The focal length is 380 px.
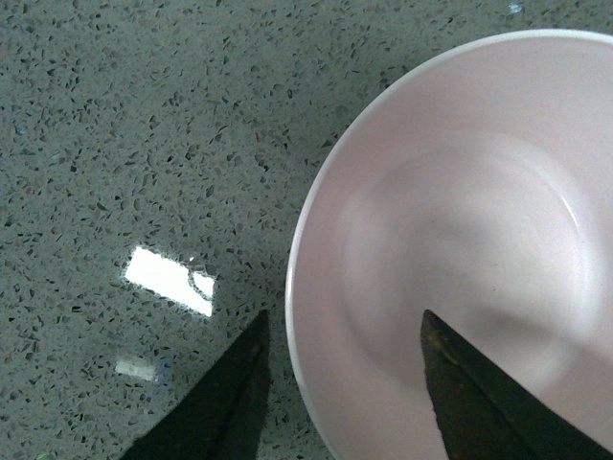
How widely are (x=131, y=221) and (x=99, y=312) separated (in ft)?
0.103

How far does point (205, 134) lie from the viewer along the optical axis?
124 mm

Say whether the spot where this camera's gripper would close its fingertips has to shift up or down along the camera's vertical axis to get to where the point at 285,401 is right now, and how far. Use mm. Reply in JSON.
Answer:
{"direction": "down", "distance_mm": 32}

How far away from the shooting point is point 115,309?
123 millimetres

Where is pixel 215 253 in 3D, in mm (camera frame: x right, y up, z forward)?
(-30, -6, 124)

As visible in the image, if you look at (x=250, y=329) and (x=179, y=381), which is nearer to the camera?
(x=250, y=329)

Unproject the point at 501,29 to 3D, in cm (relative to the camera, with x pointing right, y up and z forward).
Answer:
(6.5, 6.8, 12.6)

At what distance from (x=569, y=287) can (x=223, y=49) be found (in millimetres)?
137

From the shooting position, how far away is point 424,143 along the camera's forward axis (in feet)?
0.392

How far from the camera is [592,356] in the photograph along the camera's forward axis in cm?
12.2

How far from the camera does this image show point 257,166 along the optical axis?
124 millimetres

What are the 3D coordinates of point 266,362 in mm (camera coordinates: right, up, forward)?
(-10, -31, 92)

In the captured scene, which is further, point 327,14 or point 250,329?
point 327,14

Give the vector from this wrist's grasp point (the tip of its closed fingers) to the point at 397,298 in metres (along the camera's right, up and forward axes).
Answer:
(0.022, 0.002, 0.024)

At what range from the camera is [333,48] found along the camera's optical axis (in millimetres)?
124

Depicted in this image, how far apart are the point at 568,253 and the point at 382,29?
3.74 inches

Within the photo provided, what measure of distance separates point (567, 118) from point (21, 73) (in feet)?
0.546

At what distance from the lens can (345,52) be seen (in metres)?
0.124

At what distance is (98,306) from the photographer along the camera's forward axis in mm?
123

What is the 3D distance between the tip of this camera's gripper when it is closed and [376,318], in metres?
0.028

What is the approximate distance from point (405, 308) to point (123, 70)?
12.0cm

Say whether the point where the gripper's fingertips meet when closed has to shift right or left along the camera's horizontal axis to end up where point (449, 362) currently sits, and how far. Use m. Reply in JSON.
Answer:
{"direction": "right", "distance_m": 0.023}

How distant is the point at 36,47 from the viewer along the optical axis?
12.4 centimetres

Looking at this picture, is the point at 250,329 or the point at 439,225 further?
the point at 439,225

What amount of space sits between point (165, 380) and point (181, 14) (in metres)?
0.120
